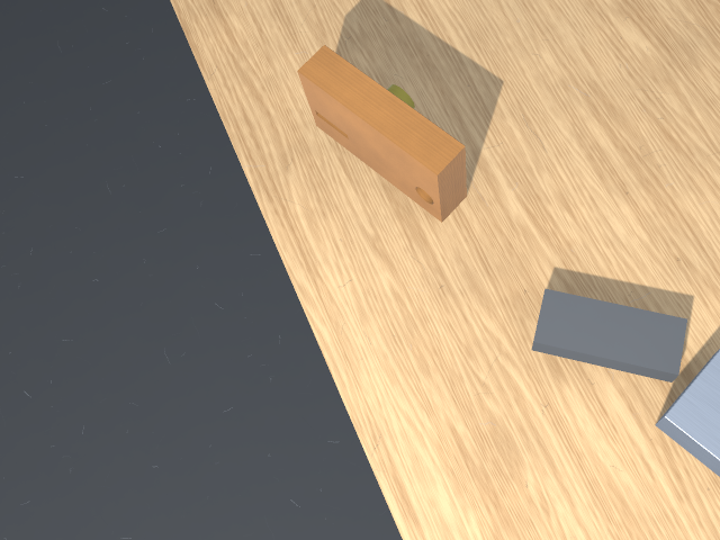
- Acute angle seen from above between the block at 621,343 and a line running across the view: 16 degrees
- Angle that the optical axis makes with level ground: 67 degrees
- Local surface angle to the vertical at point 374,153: 0 degrees
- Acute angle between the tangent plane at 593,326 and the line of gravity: 90 degrees
